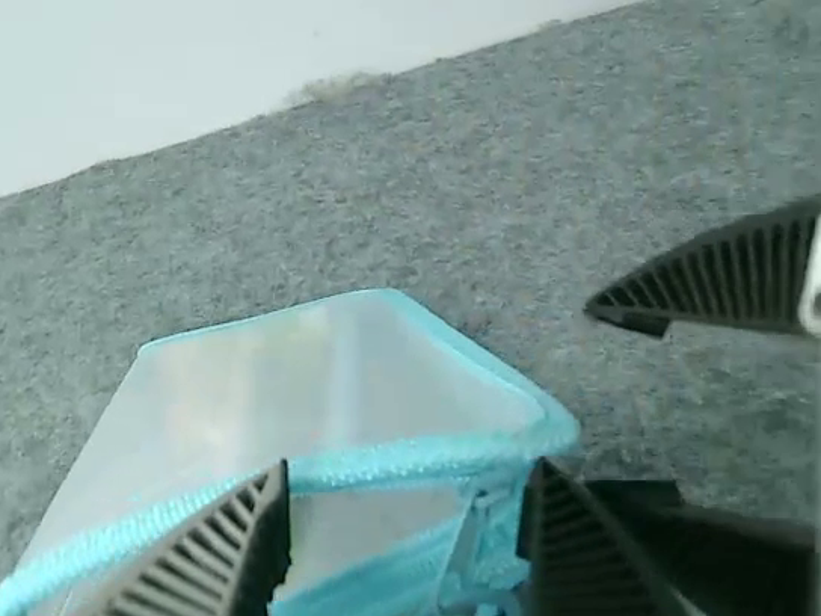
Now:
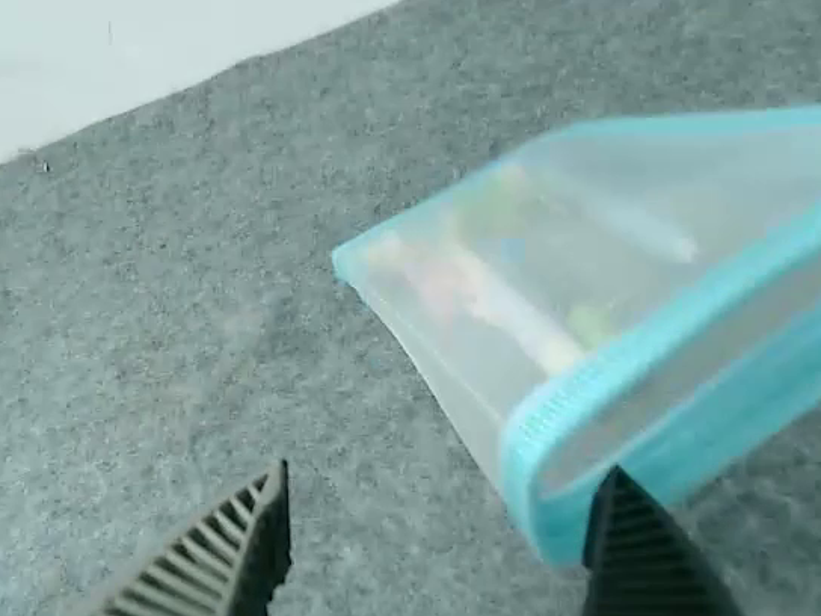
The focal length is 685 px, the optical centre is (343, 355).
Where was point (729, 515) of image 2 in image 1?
hidden
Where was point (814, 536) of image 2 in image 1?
hidden
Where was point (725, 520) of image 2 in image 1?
hidden
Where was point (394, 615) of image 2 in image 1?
out of view
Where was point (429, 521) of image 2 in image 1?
hidden
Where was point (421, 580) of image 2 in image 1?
out of view
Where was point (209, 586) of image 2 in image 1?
on the gripper
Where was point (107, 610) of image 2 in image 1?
on the gripper
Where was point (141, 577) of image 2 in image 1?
on the gripper
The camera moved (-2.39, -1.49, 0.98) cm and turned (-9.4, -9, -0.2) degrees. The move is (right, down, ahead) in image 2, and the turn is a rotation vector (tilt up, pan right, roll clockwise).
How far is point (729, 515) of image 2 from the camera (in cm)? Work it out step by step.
In image 1: hidden, so can't triangulate
Estimated depth ≈ 21.1 cm
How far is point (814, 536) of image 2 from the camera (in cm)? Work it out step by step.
In image 1: hidden, so can't triangulate
Estimated depth ≈ 20.4 cm
